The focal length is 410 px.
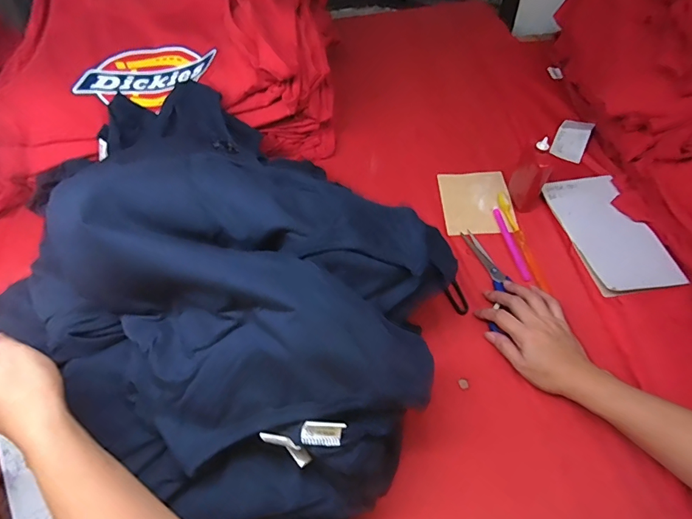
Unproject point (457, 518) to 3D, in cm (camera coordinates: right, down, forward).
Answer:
(11.6, 26.9, 42.9)

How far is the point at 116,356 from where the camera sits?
431 mm

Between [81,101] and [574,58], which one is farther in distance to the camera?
[574,58]

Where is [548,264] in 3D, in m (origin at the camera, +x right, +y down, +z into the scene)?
(0.287, 0.007, 0.587)

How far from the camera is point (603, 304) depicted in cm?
54.2

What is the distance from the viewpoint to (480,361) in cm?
51.5

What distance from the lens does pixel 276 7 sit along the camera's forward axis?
647 mm

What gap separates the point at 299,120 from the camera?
0.679 m

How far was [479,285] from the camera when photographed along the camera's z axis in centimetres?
57.2

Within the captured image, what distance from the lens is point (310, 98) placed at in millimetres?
661

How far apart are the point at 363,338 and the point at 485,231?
13.75 inches

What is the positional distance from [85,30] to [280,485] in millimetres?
808

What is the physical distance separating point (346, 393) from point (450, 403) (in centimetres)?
19.3

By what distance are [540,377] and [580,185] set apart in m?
0.337

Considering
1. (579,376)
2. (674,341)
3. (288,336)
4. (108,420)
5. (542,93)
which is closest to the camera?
(288,336)

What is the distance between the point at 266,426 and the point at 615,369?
16.30 inches

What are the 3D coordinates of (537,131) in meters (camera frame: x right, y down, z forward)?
(0.351, -0.233, 0.756)

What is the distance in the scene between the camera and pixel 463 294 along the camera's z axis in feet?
1.853

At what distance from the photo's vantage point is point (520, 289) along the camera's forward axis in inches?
21.08

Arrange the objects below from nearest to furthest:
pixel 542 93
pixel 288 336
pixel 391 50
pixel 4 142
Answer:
pixel 288 336 < pixel 4 142 < pixel 542 93 < pixel 391 50

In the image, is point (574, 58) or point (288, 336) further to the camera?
point (574, 58)

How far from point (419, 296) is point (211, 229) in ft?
0.747
